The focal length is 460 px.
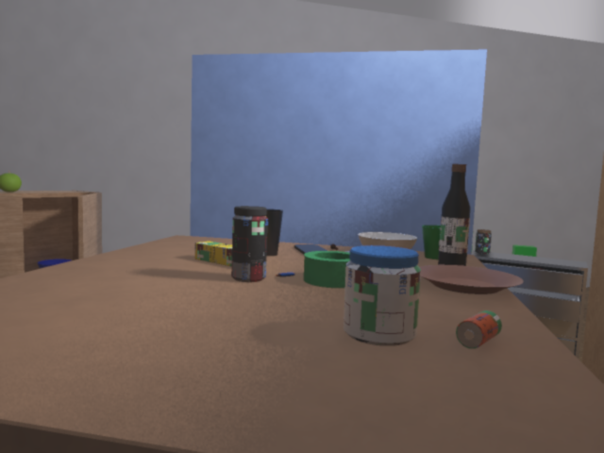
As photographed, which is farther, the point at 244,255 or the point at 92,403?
the point at 244,255

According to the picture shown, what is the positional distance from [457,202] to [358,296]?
1.786 ft

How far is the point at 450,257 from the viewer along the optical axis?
100.7 cm

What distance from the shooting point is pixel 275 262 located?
1029 millimetres

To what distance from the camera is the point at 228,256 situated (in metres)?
0.969

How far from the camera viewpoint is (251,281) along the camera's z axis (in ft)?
2.725

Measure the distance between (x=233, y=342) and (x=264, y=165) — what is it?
98.8 cm

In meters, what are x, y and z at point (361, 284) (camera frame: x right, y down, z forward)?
(0.069, 0.067, 0.536)

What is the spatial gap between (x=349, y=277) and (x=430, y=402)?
0.602ft

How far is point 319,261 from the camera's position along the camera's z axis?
32.09 inches

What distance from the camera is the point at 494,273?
90.6 centimetres

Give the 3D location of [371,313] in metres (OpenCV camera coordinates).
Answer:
(0.079, 0.100, 0.532)

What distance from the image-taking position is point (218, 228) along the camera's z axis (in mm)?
1518

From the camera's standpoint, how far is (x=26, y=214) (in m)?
1.781

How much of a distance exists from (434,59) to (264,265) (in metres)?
0.862

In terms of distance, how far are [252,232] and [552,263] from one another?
2221 mm

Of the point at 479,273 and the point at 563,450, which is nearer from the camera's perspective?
the point at 563,450

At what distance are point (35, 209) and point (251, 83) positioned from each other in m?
1.024

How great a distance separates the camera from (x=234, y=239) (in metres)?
0.829

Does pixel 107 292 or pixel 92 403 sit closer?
pixel 92 403

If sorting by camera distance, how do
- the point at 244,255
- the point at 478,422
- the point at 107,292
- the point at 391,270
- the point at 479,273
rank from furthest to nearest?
the point at 479,273 > the point at 244,255 > the point at 107,292 > the point at 391,270 > the point at 478,422

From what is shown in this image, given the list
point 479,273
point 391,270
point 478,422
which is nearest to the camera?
point 478,422

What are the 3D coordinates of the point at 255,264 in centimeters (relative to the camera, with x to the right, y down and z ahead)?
(-8.3, 6.8, 82.5)
